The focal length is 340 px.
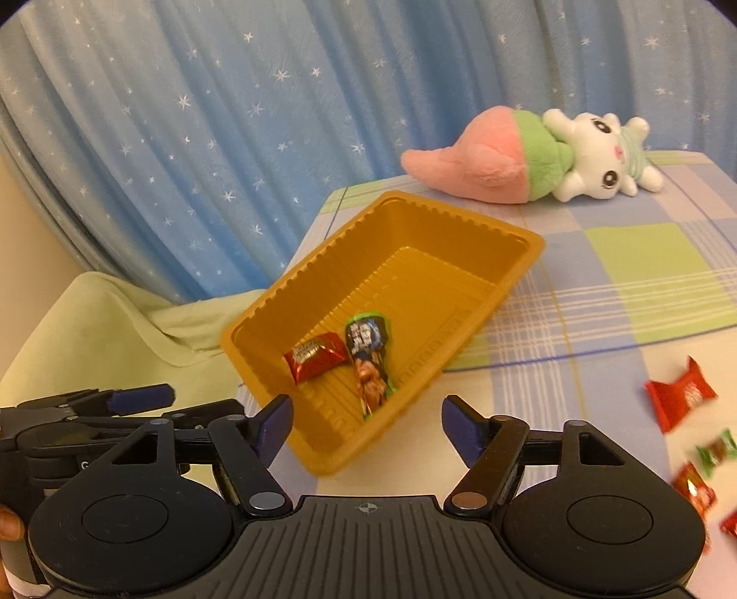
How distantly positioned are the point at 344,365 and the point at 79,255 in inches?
48.30

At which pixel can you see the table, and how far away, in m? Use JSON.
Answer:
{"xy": [645, 257], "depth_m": 0.292}

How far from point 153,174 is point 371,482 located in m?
0.933

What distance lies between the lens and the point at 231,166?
0.684m

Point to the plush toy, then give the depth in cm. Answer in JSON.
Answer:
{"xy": [529, 156], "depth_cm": 34.6}

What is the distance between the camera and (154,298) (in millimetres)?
1020

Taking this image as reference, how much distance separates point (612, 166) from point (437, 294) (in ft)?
0.974

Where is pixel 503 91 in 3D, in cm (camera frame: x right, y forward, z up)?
(23.3, 46.3, 39.0)

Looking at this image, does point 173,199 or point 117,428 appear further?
point 173,199

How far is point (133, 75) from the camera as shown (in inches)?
20.07

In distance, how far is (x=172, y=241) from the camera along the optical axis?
897 millimetres

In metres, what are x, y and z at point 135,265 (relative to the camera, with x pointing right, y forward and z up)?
(-0.775, 0.952, 0.179)

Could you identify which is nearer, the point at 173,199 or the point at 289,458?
the point at 289,458

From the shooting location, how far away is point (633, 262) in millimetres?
295

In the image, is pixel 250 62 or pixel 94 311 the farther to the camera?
pixel 94 311

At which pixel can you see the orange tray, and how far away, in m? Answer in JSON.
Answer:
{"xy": [525, 257], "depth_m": 0.268}

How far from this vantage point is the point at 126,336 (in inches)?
36.27

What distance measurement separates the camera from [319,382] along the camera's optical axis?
34.3cm

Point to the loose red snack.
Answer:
(681, 400)

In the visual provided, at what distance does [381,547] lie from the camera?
4.6 cm

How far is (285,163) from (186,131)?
249 millimetres
